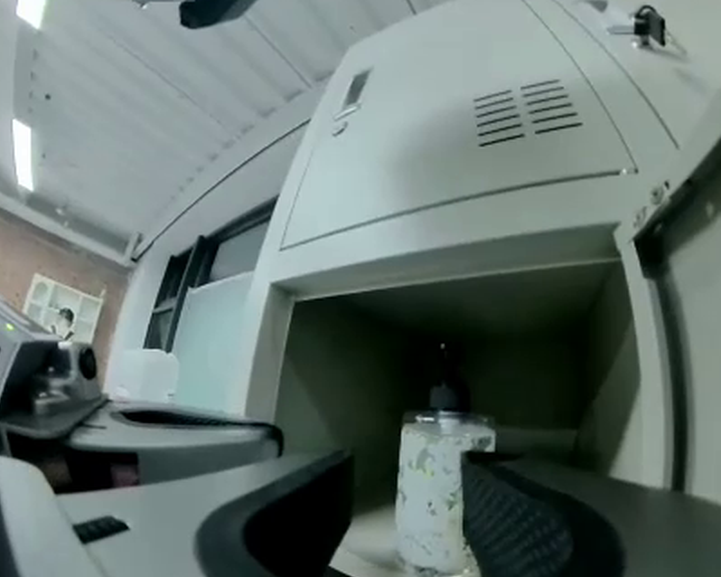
What is the direct line distance between the shelf at pixel (360, 554) and the spot at pixel (318, 310) in inches?
9.5 inches
Please give distance of the spot at pixel (248, 275) from the spot at pixel (313, 302). [inches]
65.1 inches
depth of the shelf at pixel (360, 554)
[inches]
6.3 inches
Checking: how far is the spot at pixel (454, 154) from the spot at pixel (259, 342) in inches?
7.8 inches
